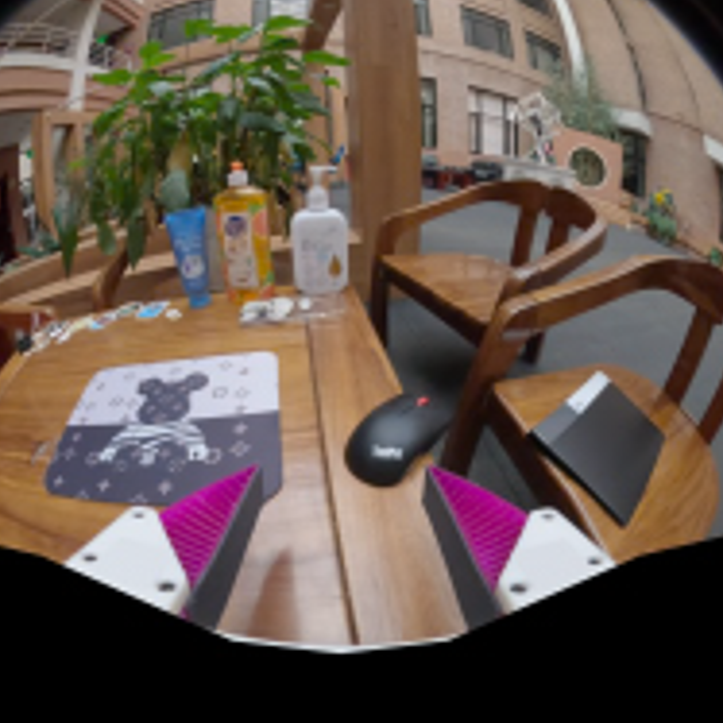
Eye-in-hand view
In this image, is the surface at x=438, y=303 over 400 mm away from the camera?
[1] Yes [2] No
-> [1] Yes
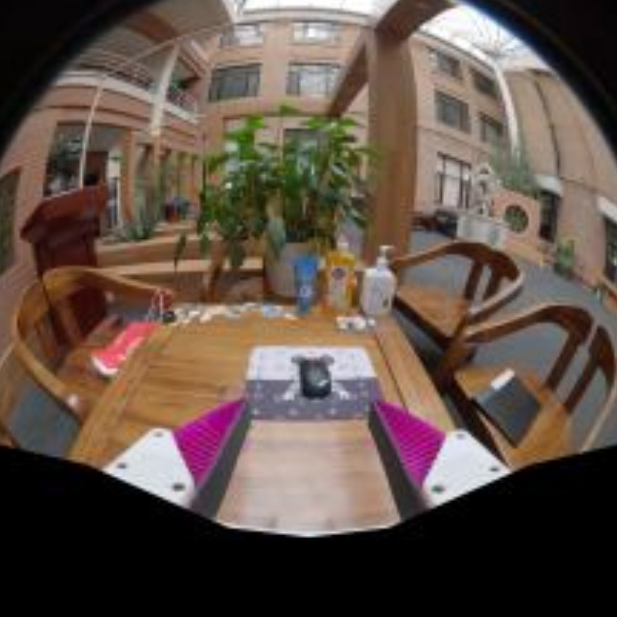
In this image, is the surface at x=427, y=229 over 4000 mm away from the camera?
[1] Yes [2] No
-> [1] Yes
